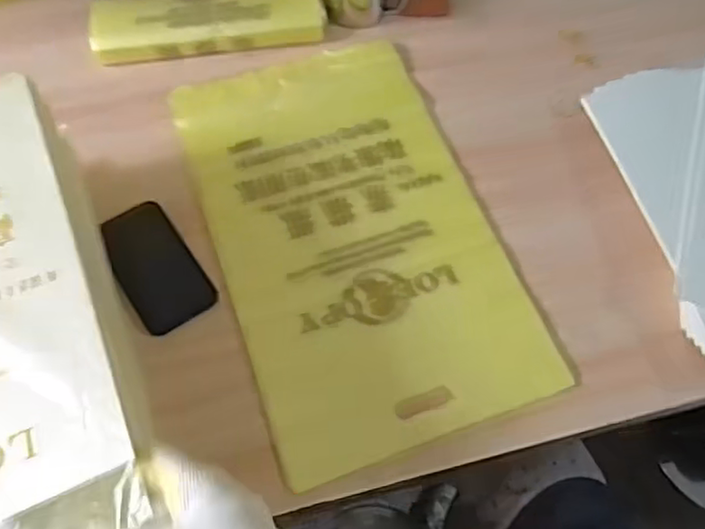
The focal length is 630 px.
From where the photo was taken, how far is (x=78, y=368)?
0.45 meters

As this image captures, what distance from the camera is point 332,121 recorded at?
0.82 m

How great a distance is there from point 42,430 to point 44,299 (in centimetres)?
10.2

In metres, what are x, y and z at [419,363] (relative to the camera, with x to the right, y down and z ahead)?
(0.068, 0.100, 0.644)

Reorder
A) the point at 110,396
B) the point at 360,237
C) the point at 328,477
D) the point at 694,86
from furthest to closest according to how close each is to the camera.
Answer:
the point at 694,86, the point at 360,237, the point at 328,477, the point at 110,396

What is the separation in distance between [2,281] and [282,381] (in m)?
0.26

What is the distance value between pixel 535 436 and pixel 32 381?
1.486 ft

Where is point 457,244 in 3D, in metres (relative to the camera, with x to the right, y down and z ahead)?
(0.118, -0.023, 0.710)

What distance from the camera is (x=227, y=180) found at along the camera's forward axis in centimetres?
75.1

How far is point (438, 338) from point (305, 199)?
0.23 metres

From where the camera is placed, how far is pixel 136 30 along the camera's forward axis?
830 mm

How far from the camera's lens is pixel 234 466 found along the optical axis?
606 millimetres

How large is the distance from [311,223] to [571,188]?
316 mm

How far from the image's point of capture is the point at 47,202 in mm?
525

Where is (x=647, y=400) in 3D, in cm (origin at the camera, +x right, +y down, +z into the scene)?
(29.3, 13.5, 62.4)

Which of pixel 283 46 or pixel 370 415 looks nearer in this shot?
pixel 370 415

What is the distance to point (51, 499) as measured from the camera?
41.3 cm

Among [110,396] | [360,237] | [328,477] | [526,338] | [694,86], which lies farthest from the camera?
[694,86]

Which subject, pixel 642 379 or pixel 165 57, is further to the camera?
pixel 165 57

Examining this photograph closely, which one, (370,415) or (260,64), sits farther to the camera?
(260,64)

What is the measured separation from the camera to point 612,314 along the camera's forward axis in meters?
0.67

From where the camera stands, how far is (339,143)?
0.79 meters

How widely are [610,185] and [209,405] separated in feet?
1.68
